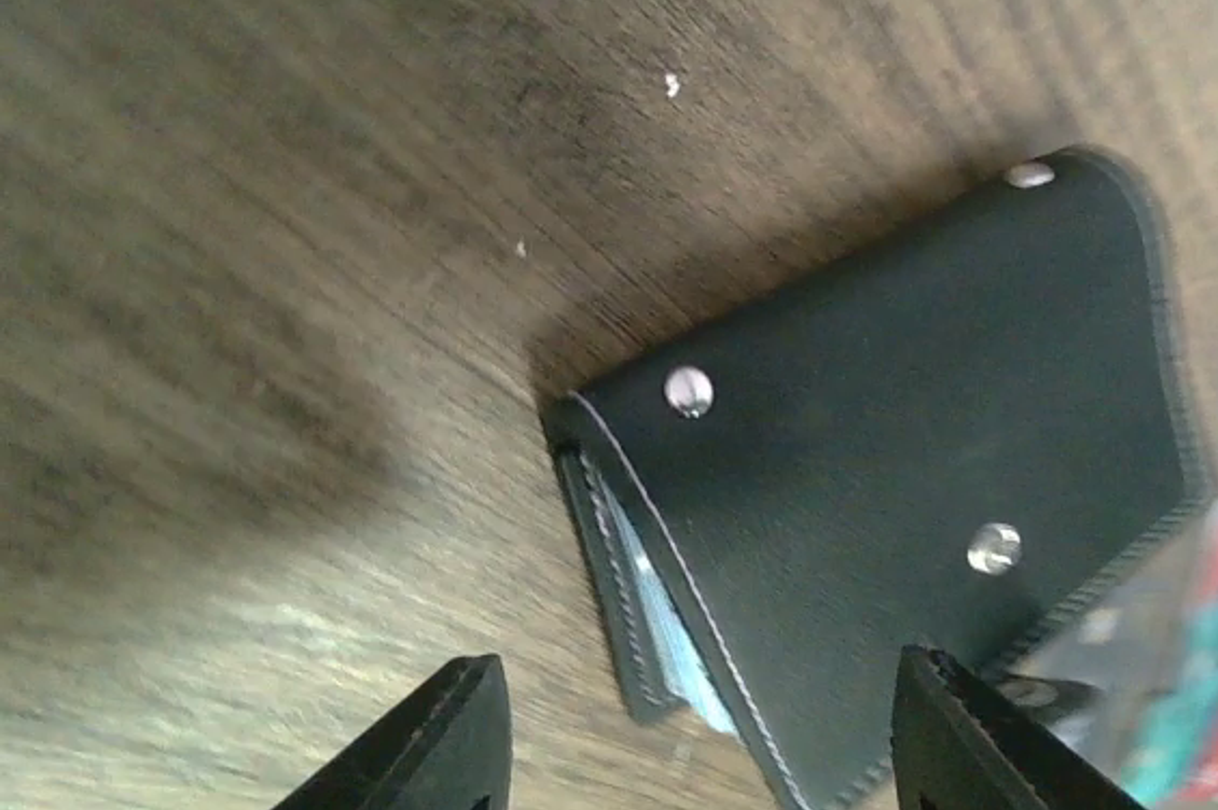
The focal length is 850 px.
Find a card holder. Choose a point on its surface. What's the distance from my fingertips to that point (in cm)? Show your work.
Where the fingertips would meet: at (704, 702), depth ~ 9.5 cm
Card holder: at (932, 442), depth ~ 13.1 cm
Forward = object depth - fingertip depth = 13.1 - 9.5 = 3.6 cm
Right of the fingertips ~ 3.6 cm
Down from the fingertips ~ -2.7 cm
Distance = sqrt(forward**2 + right**2 + down**2) = sqrt(3.6**2 + 3.6**2 + (-2.7)**2) = 5.8 cm
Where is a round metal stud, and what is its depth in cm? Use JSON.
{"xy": [686, 386], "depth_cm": 11.3}
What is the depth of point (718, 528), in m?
0.115
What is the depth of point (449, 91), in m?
0.096
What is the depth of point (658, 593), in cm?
11.8
